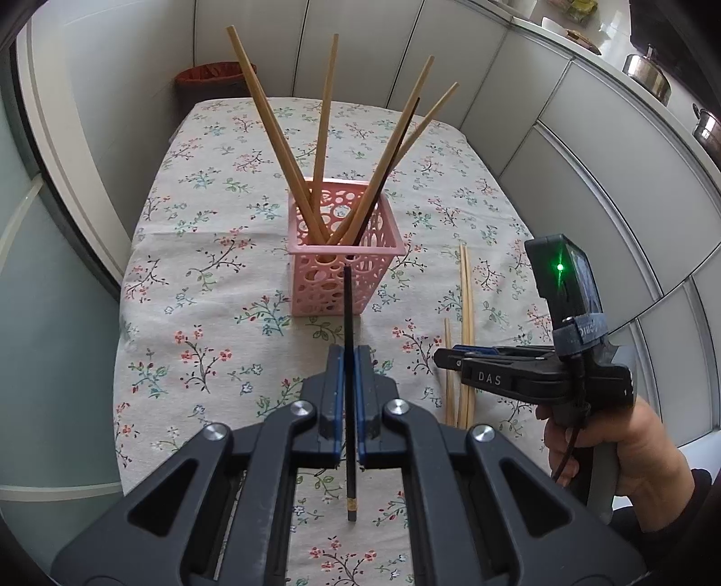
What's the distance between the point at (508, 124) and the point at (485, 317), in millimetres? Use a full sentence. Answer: The direct distance between the point at (508, 124) and the point at (485, 317) works out to 993 mm.
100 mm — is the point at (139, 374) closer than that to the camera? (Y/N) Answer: N
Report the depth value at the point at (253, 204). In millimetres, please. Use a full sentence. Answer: In camera coordinates, the point at (253, 204) has a depth of 304 mm.
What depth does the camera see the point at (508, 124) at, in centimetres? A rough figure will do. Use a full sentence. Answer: The depth of the point at (508, 124) is 84 cm.
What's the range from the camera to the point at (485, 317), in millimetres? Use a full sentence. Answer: Measured from the camera, the point at (485, 317) is 293 mm away.
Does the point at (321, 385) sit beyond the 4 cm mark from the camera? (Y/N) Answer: Y
